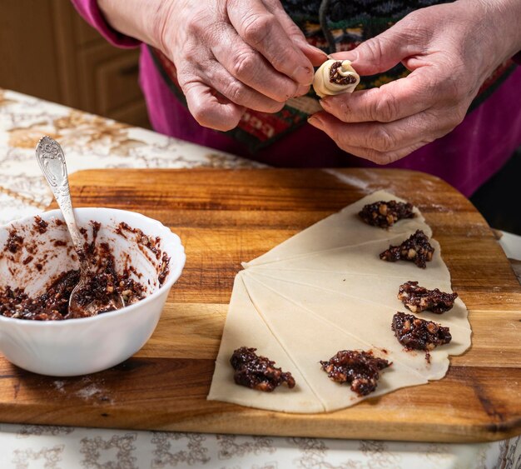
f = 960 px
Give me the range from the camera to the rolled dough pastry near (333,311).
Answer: Looks like 85.8 centimetres.
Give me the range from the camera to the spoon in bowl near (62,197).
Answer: Looks like 85.0 centimetres.
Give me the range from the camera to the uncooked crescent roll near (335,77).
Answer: Looks like 88.5 centimetres.
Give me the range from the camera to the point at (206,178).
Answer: Looks like 108.1 centimetres.
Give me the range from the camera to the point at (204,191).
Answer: Looks like 105.4 centimetres.
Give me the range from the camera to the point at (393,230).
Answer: Looks like 99.5 centimetres.
